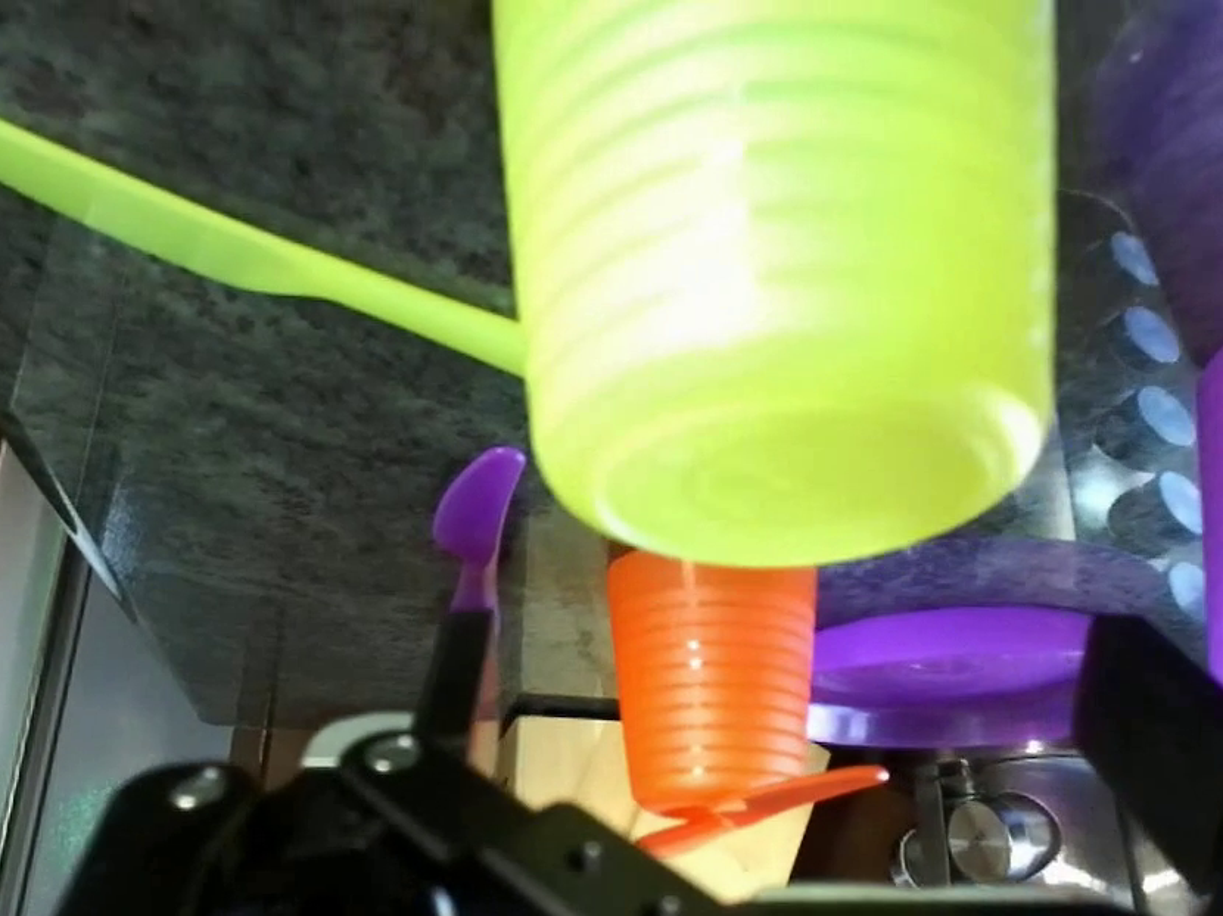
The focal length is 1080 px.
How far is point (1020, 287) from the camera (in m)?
0.106
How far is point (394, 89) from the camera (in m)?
0.179
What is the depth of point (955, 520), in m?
0.128
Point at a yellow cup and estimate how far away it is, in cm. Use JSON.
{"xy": [784, 152], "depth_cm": 10.1}
